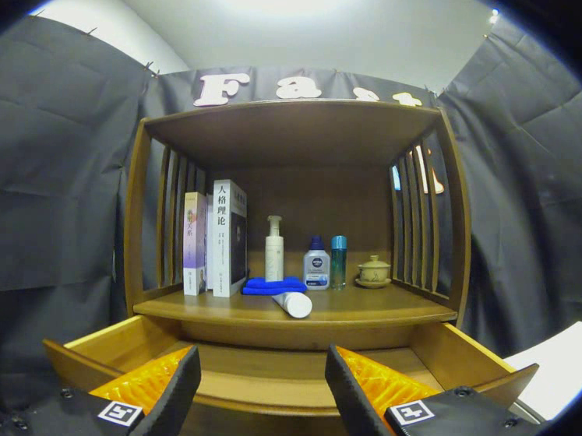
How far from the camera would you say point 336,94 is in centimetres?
139.6

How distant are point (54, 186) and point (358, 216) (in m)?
1.034

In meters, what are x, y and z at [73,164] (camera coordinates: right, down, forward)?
(-0.823, -0.280, 0.703)

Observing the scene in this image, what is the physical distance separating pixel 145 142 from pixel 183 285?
357 millimetres

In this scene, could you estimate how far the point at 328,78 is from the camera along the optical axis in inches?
56.94

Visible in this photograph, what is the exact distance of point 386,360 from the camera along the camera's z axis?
14.01 inches

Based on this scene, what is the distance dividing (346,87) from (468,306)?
1.582 metres

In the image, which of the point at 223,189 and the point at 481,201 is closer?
the point at 223,189

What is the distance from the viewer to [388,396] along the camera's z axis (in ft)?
0.244

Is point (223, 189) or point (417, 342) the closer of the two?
point (417, 342)

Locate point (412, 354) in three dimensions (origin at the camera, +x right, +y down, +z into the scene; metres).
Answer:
(0.234, 0.275, 0.366)

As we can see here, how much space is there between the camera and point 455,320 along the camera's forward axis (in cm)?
30.2

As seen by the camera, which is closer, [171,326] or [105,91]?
[171,326]

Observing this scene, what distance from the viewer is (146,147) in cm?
40.1

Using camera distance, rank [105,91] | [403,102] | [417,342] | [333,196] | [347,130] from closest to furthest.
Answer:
[417,342] < [347,130] < [333,196] < [105,91] < [403,102]

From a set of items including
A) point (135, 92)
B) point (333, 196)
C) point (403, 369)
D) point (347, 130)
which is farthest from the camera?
point (135, 92)

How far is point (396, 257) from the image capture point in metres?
0.622

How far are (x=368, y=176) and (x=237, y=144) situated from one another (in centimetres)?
37.5

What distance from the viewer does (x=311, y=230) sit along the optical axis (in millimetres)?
682

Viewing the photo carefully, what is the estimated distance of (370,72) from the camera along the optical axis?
1762 mm

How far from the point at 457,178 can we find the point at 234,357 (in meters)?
0.515

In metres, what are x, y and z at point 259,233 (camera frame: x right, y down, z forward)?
(-0.084, 0.046, 0.684)

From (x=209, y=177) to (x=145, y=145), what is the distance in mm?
317
